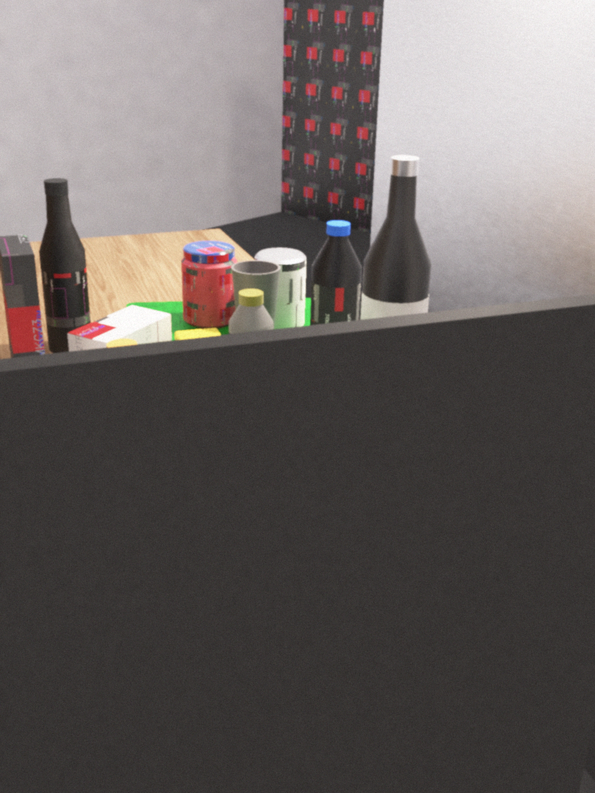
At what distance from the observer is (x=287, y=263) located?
127.3 centimetres

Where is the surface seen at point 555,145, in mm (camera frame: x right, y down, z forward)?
(389, -378, 1351)

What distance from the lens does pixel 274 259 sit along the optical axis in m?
1.276

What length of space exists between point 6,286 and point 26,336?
0.217 ft

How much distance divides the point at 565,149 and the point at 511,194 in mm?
156

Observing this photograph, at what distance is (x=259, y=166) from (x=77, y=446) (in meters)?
4.428

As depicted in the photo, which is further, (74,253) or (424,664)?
(74,253)

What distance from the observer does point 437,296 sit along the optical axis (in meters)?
1.757

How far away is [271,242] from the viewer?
444.7 cm

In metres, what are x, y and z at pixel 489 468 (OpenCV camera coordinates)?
(0.147, 0.055, 0.686)

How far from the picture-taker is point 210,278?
129.0 centimetres

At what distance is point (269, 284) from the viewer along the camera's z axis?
121.5cm

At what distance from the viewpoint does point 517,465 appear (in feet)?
2.281

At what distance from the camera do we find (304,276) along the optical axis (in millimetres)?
1304

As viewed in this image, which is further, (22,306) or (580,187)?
(580,187)

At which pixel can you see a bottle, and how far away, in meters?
[62, 269], 1.178 meters

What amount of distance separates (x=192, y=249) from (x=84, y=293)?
178mm

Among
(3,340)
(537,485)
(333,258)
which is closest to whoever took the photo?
(537,485)
